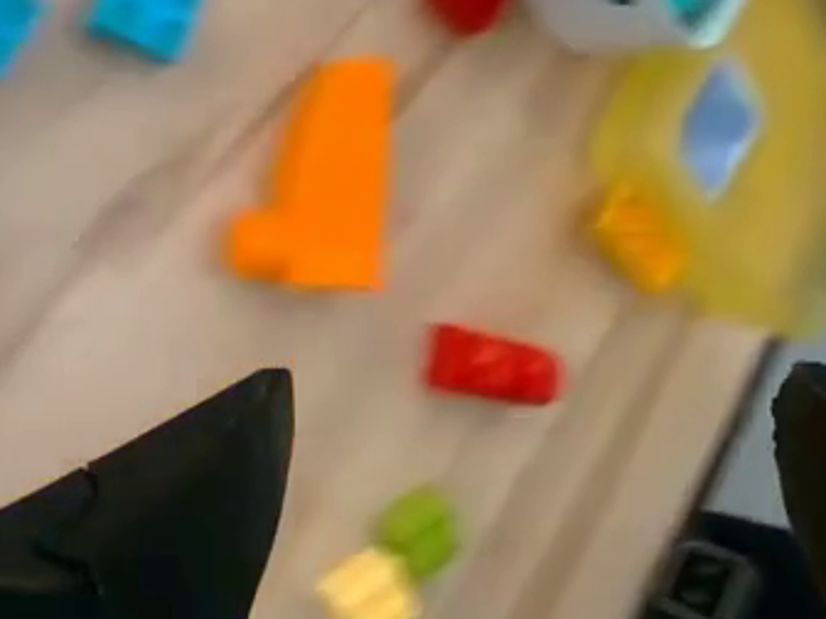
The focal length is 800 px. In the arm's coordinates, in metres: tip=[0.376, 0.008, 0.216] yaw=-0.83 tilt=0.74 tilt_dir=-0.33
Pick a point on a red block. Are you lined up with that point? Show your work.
Red block: pixel (497, 369)
Where the gripper would land if lowered straight down: (94, 301)
Gap right in the picture: about 0.164 m
Gap up in the picture: about -0.037 m
Picture right, in the arm's axes = (cos(yaw), sin(yaw)) = (cos(-0.83), sin(-0.83)) = (0.675, -0.738)
Picture up, in the arm's axes = (-sin(yaw), cos(yaw)) = (0.738, 0.675)
Move = gap right * picture right + gap up * picture up = 0.164 * (0.675, -0.738) + (-0.037) * (0.738, 0.675) = (0.083, -0.146) m
New position = tip + move = (0.376, 0.008) + (0.083, -0.146) = (0.459, -0.138) m
Distance to move = sqrt(0.083^2 + (-0.146)^2) = 0.168 m
Lined up (within 0.02 m)? 0.168 >= 0.02, so no
